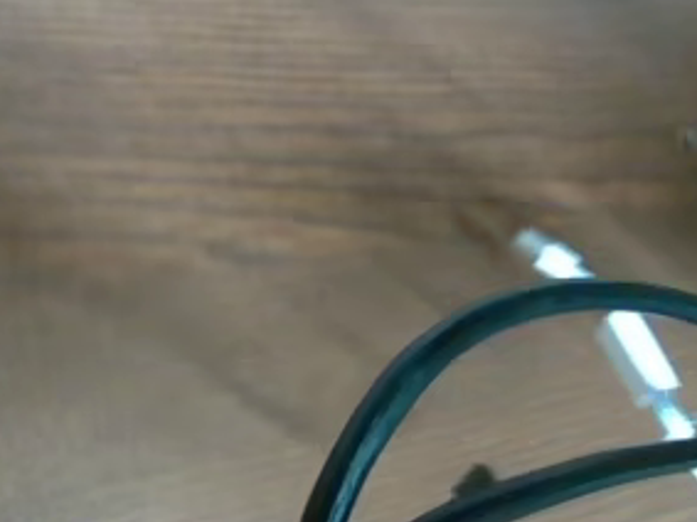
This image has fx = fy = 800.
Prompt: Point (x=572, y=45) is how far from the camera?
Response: about 483 mm

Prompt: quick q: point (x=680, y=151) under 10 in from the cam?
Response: no

